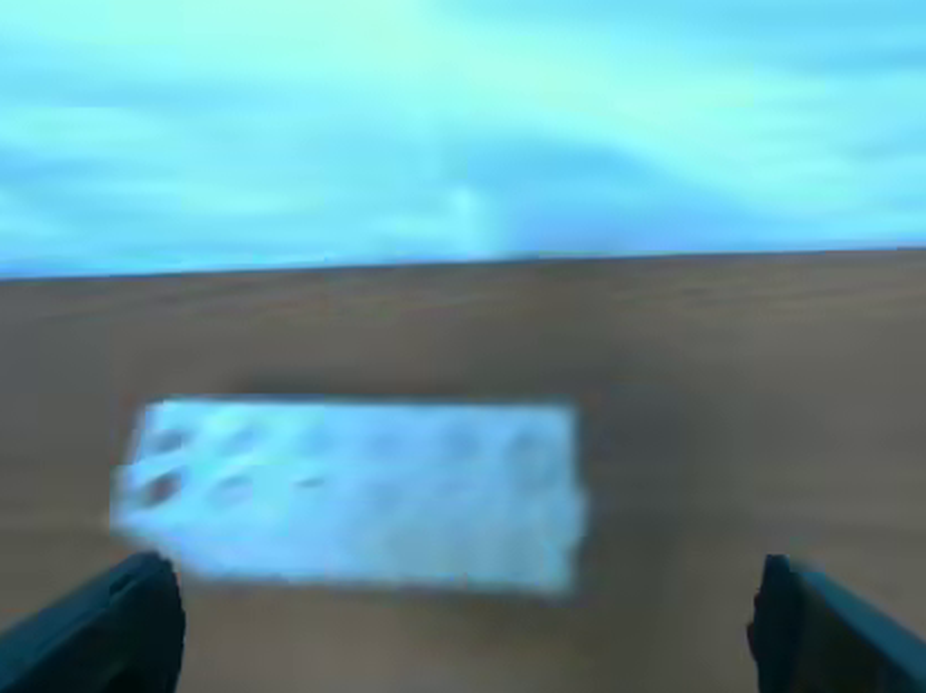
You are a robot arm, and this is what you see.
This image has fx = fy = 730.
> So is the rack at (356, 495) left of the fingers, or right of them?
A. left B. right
A
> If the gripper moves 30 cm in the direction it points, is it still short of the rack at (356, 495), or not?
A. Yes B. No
B
